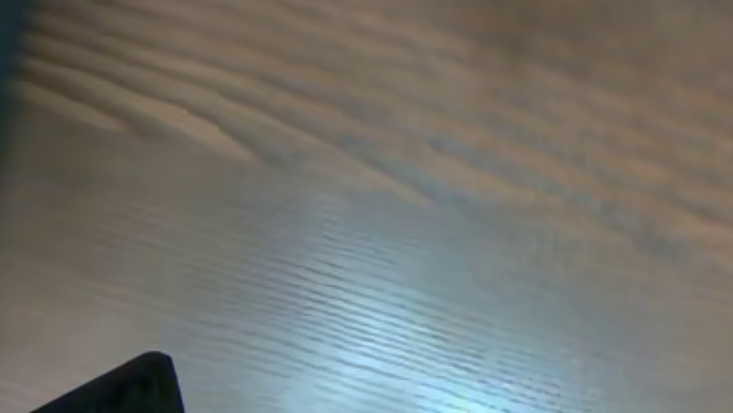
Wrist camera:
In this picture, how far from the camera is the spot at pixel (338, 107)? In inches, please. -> 10.5 inches.
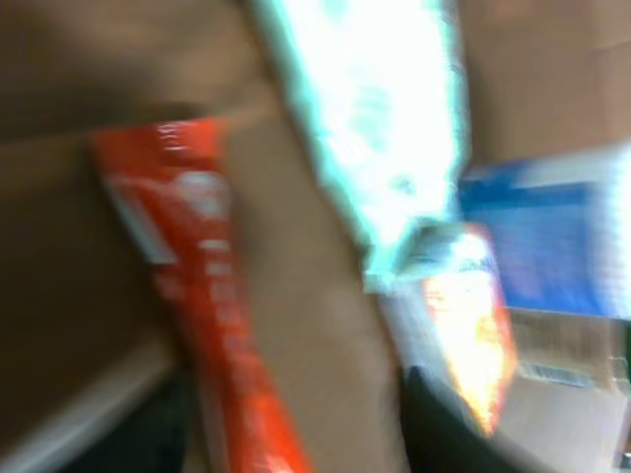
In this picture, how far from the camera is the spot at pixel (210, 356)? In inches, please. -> 4.2 inches.
